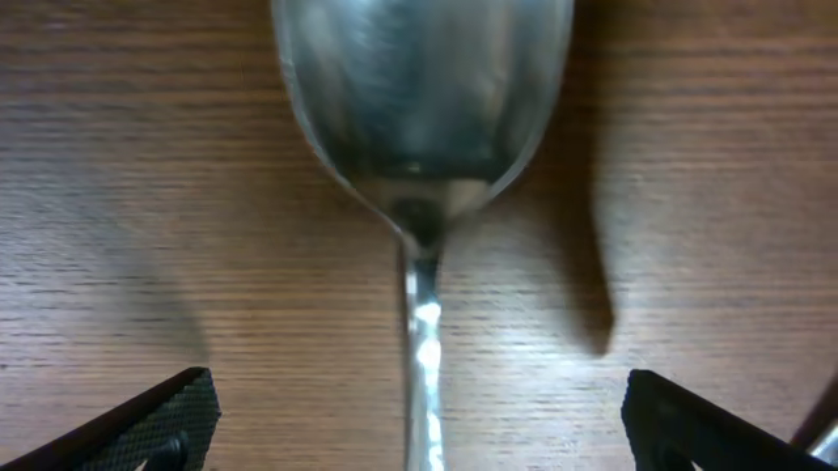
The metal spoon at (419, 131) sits 5.8 cm from the gripper's fingertips.
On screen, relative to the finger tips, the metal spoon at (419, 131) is higher.
